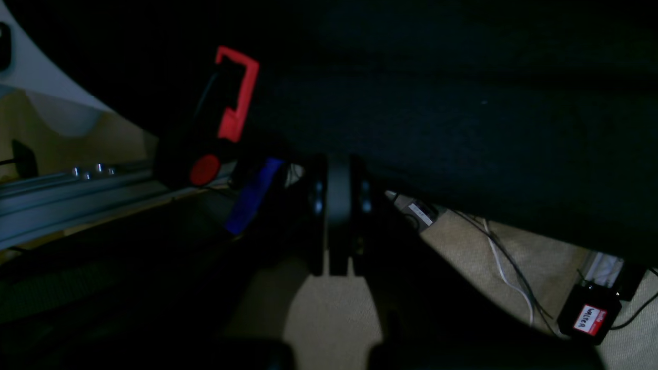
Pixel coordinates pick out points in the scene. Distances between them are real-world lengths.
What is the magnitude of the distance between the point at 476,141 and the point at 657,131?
0.062 m

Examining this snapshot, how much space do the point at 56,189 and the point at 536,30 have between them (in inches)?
22.06

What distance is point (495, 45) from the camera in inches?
4.77

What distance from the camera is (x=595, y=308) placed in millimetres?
663

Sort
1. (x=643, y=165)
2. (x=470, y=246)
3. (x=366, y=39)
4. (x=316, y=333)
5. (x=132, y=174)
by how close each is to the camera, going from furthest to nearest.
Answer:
(x=316, y=333) → (x=470, y=246) → (x=132, y=174) → (x=366, y=39) → (x=643, y=165)

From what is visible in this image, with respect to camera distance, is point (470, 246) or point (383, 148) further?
point (470, 246)

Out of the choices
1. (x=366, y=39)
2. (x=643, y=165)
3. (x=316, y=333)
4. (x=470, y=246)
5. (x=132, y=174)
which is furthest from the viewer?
(x=316, y=333)

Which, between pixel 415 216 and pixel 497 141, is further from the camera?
pixel 415 216

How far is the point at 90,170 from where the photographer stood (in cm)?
44.4

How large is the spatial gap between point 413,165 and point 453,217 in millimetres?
816

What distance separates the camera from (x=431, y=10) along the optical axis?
0.129 m

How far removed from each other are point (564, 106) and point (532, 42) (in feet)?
0.097

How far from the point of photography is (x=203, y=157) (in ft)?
0.637

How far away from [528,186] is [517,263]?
0.859m

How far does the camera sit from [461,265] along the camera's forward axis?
0.904m

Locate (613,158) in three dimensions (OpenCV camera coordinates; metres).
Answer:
(0.113, -0.010, 0.110)

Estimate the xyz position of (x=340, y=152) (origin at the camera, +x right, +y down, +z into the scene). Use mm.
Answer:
(7, -19, 170)

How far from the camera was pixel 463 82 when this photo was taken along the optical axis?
0.429 ft

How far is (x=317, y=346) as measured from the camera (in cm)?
121.5

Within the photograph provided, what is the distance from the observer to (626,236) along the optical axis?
11.3cm

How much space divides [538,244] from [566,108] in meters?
0.849

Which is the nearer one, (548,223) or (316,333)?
(548,223)

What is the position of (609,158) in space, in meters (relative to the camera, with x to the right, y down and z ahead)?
(0.112, -0.010, 0.111)
